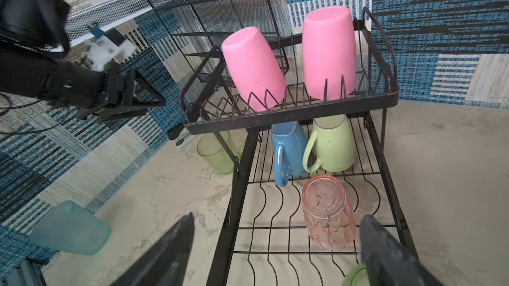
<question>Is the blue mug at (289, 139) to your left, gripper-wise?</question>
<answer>no</answer>
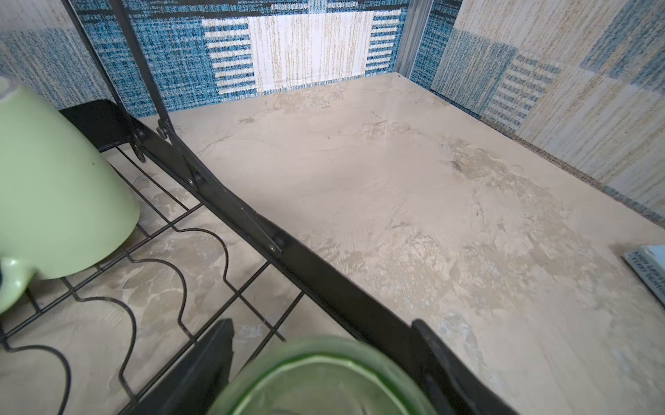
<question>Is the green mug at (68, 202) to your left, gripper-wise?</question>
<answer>yes</answer>
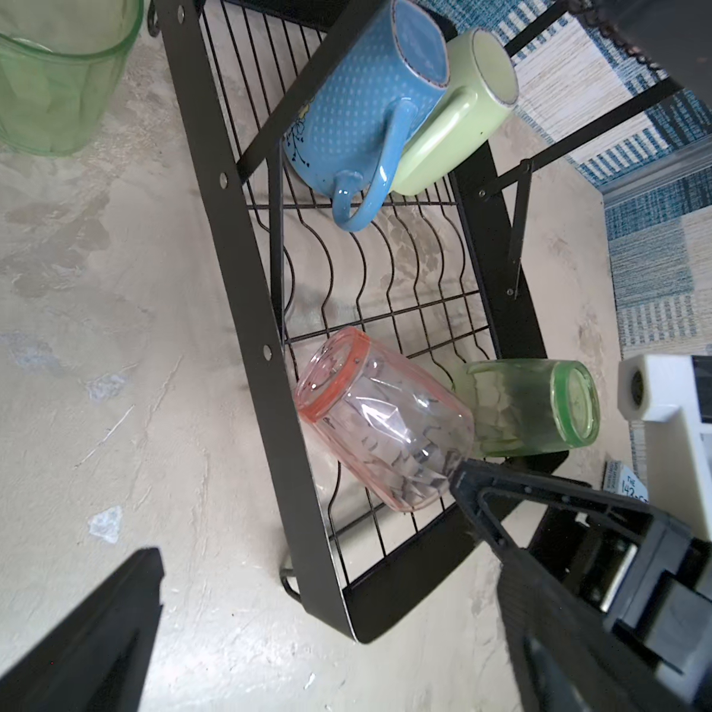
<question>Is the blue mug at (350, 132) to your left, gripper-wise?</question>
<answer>no</answer>
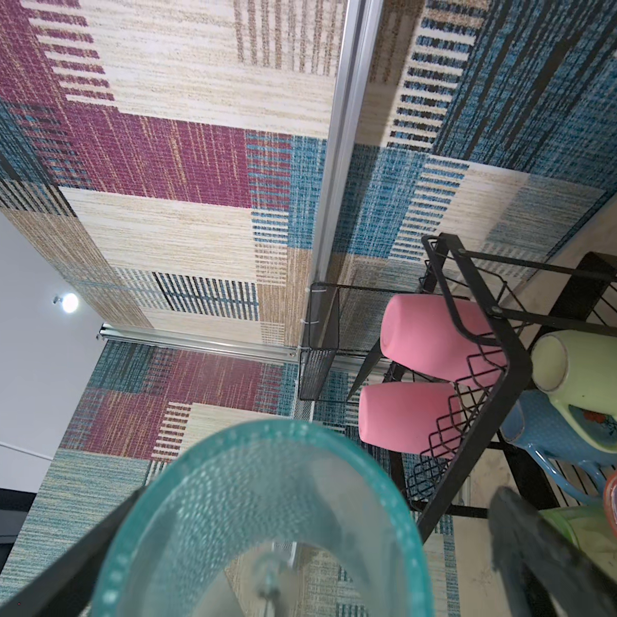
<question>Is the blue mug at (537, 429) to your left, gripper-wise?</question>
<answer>no</answer>
